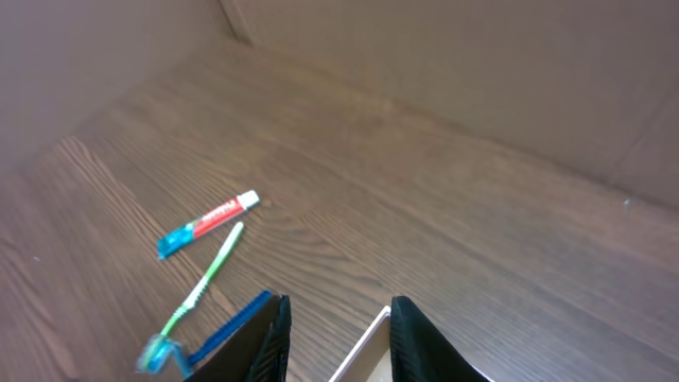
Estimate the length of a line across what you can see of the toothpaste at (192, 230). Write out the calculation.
Physical size ~ 14.7 cm
Edges: (158, 251), (255, 193)
Size in pixels = sqrt((255 - 158)**2 + (251 - 193)**2) = 113 px
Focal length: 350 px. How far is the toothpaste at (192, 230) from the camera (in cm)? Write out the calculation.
Distance = focal length * physical size / size in pixels = 350 * 14.7 / 113 = 45.5 cm
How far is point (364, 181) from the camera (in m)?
0.462
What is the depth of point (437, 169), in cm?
45.2
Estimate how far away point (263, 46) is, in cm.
71.2
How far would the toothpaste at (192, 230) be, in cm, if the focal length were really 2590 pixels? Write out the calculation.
Distance = focal length * physical size / size in pixels = 2590 * 14.7 / 113 = 336.9 cm
